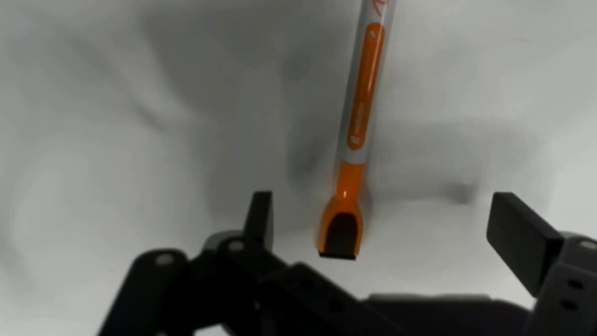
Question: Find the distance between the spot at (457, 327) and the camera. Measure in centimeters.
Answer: 8.7 cm

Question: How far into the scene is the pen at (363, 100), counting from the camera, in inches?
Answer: 6.2 in

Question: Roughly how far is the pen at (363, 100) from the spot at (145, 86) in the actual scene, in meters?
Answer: 0.087 m

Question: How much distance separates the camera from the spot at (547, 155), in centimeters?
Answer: 17.7 cm

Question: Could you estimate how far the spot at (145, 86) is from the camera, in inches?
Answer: 6.3 in

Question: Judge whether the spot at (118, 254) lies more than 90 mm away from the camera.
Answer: yes

